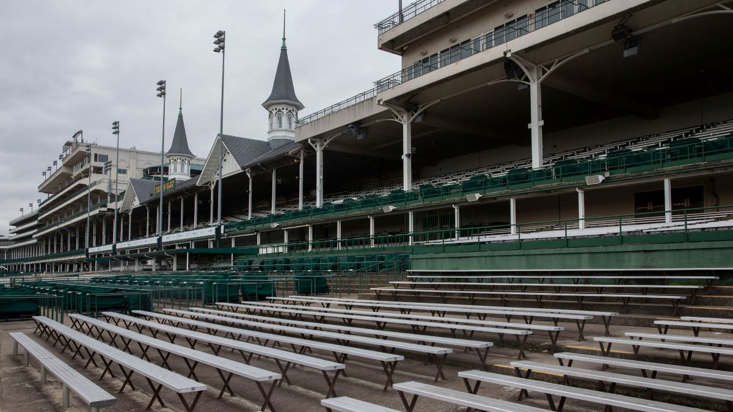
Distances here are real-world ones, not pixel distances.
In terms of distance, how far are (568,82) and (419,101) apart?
8.48m

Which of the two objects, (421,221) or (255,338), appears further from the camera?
(421,221)

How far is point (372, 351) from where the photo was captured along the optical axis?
709 cm

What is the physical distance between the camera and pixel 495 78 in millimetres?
28172

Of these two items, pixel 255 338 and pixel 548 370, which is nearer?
pixel 548 370

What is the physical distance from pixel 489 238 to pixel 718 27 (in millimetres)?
12913

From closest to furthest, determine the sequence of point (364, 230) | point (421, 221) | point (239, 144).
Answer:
point (421, 221)
point (364, 230)
point (239, 144)

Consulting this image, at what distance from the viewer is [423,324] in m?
8.98

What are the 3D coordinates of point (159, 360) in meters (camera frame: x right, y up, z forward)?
(-3.55, -2.65, 9.35)

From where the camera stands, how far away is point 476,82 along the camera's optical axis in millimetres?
28797

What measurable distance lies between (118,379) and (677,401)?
7.44 m

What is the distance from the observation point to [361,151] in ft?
146

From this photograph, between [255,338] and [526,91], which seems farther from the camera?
[526,91]

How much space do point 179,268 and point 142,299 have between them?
1531 inches

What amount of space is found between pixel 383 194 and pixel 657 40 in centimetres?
1925

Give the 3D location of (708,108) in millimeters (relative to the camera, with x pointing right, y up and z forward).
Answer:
(18931, 5404, 30203)

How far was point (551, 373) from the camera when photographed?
689 centimetres

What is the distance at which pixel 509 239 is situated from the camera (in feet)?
73.2

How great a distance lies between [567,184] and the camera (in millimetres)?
23875

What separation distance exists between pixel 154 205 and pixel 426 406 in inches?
2738

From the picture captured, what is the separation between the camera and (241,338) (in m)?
11.7

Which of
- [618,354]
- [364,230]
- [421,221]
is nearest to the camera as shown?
[618,354]

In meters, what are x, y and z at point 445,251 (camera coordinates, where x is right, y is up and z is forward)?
(3.04, -1.74, 21.02)
